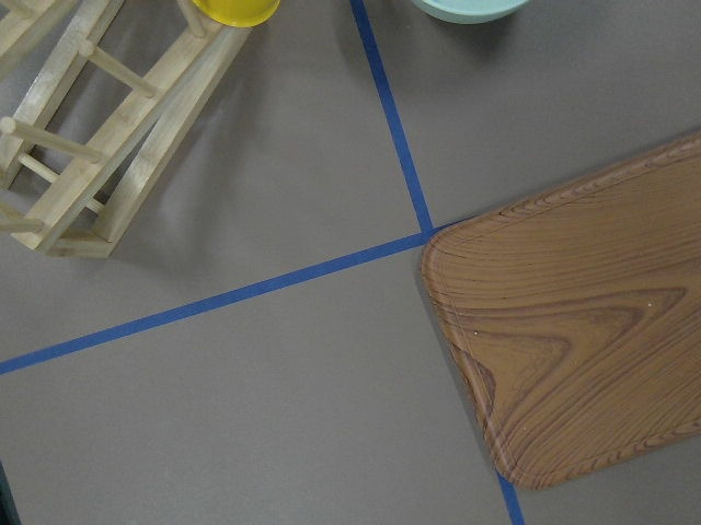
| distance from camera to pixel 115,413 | 0.42 meters |
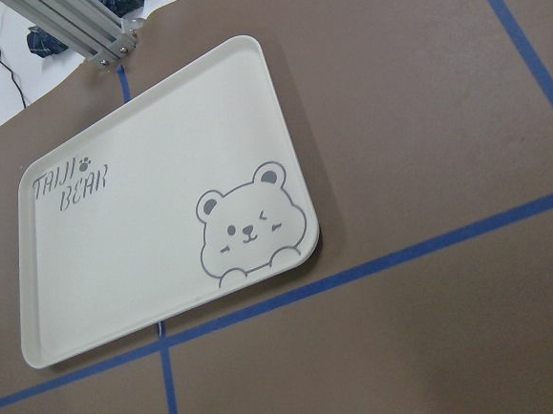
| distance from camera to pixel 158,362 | 0.43 meters |
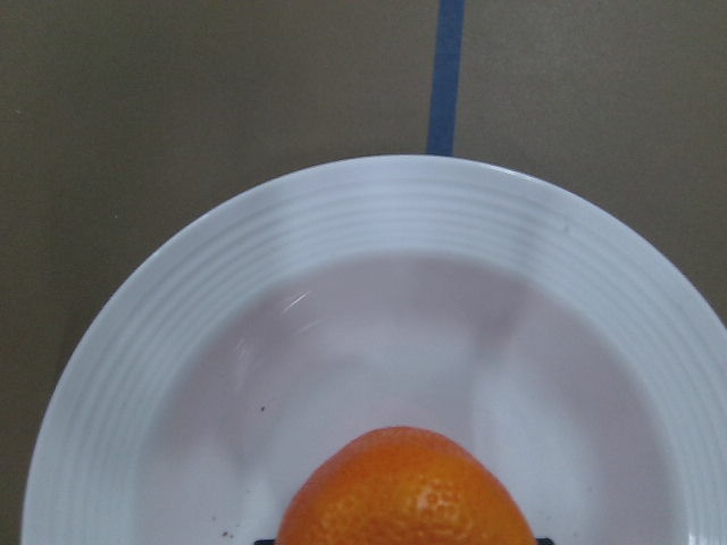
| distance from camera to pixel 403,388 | 0.18 meters |
